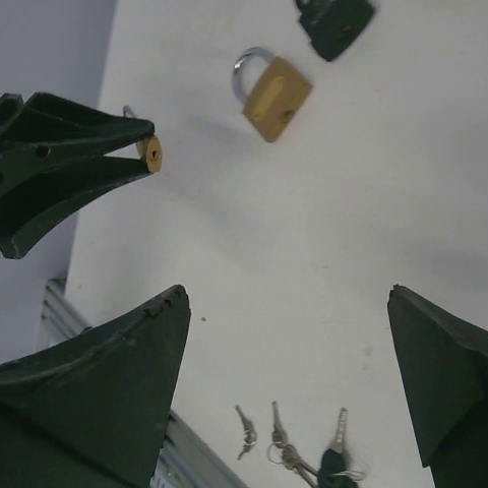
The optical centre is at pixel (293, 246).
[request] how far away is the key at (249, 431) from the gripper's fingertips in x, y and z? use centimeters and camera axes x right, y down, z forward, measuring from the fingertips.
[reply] -4.4, 17.6, 26.2
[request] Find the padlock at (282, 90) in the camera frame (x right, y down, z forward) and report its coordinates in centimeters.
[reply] -1.1, -14.6, 37.0
